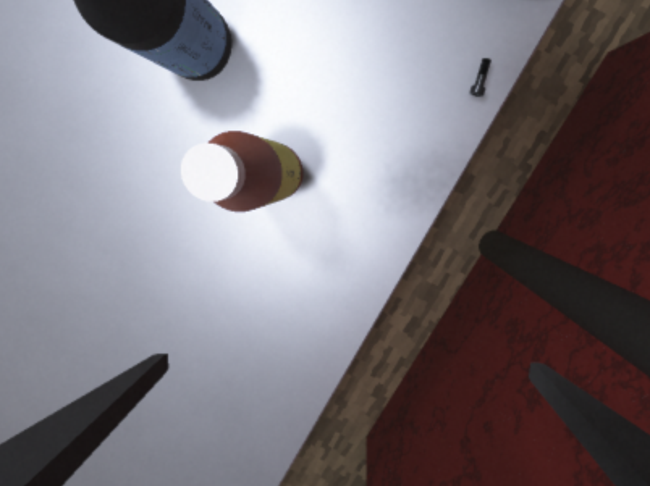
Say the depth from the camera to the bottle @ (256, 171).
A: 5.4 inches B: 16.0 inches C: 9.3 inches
C: 9.3 inches
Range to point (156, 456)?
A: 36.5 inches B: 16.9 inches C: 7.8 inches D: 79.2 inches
B: 16.9 inches
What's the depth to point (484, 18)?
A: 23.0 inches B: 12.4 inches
B: 12.4 inches
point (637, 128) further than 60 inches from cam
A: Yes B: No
B: No
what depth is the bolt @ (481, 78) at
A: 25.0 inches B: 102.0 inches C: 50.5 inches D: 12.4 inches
D: 12.4 inches
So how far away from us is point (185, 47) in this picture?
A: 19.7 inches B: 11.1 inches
B: 11.1 inches
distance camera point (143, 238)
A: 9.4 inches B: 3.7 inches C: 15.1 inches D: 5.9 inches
C: 15.1 inches
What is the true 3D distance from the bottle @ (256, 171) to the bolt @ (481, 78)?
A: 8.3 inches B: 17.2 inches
A: 8.3 inches
